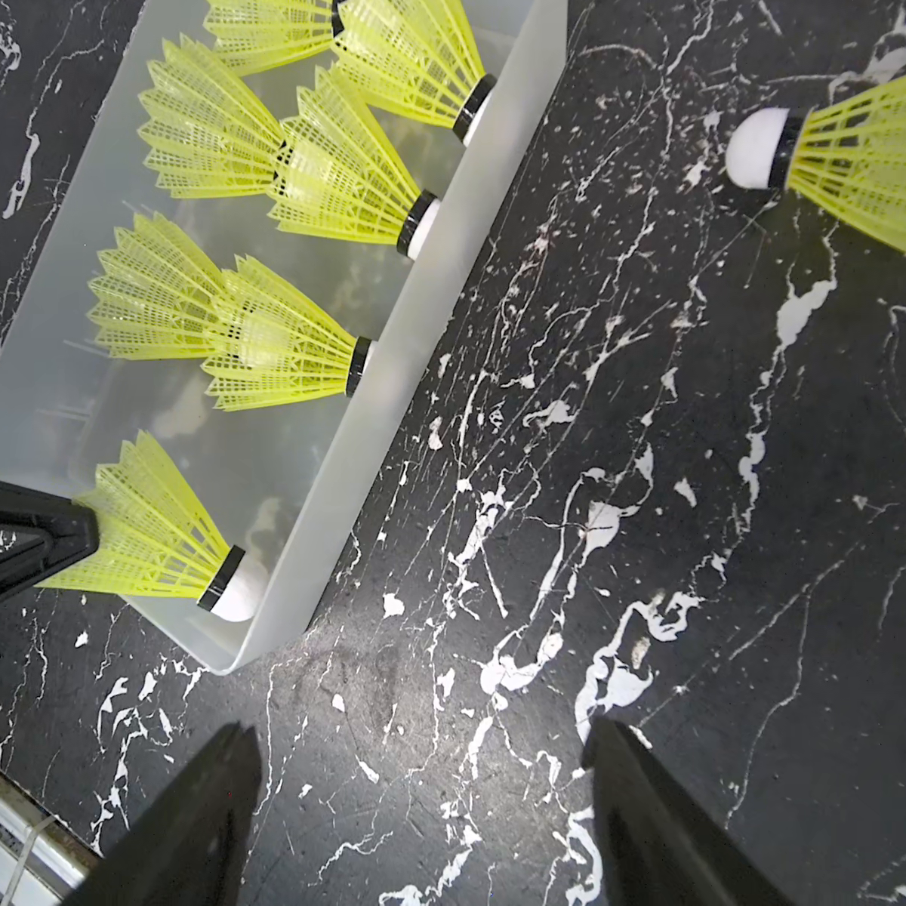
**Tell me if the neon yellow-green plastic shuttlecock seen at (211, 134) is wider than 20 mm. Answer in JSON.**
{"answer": true}

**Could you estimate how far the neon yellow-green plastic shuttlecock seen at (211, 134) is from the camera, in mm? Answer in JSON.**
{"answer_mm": 220}

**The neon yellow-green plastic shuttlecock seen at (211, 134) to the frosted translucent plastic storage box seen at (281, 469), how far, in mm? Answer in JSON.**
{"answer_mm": 142}

